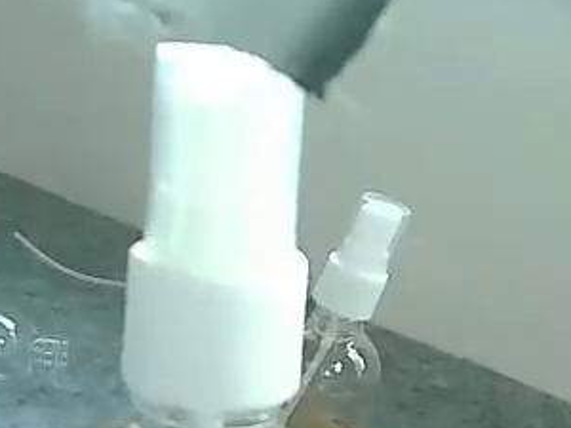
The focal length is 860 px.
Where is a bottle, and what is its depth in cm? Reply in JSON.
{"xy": [343, 368], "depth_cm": 31.2}
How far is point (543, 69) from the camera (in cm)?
42.8
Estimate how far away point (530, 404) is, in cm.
47.4
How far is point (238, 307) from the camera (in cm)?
9.0
